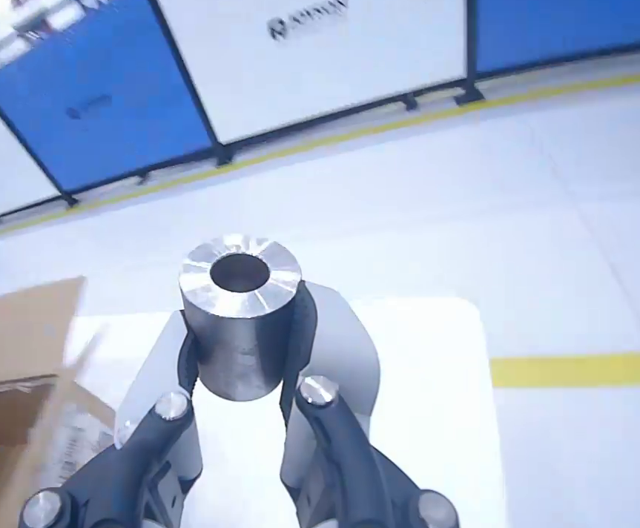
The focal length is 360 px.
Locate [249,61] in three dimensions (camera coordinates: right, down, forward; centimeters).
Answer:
(-40.7, -116.3, 212.5)

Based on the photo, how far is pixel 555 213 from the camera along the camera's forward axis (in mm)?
1378

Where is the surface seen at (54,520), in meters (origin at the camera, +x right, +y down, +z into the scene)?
(-0.049, 0.048, 0.055)

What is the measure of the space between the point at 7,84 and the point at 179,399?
3242 millimetres

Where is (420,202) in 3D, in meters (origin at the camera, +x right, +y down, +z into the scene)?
(0.415, -0.241, 1.606)

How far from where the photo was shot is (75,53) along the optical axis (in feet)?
6.841

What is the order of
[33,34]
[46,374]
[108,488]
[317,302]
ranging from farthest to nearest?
[33,34], [46,374], [317,302], [108,488]

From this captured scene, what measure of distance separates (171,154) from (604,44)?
2575 millimetres

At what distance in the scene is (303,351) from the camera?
100 mm

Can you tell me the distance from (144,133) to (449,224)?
2.145 metres

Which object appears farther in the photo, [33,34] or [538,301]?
[33,34]

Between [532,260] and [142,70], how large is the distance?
2.325 m

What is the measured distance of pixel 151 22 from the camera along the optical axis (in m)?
1.981

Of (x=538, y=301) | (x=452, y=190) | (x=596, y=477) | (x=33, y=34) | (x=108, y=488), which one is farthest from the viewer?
(x=33, y=34)

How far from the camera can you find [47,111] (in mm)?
2325

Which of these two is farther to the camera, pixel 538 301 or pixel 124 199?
pixel 124 199

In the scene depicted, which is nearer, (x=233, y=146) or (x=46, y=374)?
(x=46, y=374)

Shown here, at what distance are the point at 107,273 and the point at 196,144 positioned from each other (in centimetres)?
114.3

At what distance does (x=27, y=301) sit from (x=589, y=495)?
3.620 feet

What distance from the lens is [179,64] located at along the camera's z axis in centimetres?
213.4

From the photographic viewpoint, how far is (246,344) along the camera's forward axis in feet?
0.344

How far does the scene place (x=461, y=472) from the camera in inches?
12.62

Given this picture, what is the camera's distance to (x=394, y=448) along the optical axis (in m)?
0.346
